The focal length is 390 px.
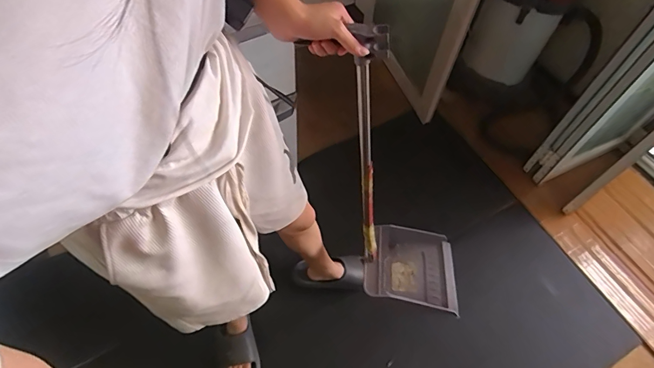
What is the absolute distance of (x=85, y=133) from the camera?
9.44 inches

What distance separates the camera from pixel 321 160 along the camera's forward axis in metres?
1.521

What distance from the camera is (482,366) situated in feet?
3.832

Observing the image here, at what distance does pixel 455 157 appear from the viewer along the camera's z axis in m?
1.660

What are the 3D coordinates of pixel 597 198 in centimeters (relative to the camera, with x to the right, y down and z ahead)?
(105.2, 5.6, 151.2)

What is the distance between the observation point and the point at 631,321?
1277mm

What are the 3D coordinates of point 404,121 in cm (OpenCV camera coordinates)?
(35.1, -28.2, 175.7)

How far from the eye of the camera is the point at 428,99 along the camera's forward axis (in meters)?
1.715

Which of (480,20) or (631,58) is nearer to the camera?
(631,58)

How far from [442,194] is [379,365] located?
2.368 feet

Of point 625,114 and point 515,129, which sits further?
point 515,129

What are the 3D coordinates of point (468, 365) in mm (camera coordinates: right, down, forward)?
(425, 547, 1170)

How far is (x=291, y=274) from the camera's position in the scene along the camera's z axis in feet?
4.289

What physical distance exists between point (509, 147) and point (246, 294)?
1360 mm

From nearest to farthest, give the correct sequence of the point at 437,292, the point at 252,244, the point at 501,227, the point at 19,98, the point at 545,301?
the point at 19,98, the point at 252,244, the point at 437,292, the point at 545,301, the point at 501,227

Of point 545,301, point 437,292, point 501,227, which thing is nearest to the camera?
point 437,292

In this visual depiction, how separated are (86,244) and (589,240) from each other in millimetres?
1604

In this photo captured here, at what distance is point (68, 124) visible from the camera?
223 millimetres

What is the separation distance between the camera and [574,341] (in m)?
1.227

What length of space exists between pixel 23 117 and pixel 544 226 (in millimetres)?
1623

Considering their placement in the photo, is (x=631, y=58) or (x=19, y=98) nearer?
(x=19, y=98)

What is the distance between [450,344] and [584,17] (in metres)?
1.322

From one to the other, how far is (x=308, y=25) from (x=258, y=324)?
1.010 m
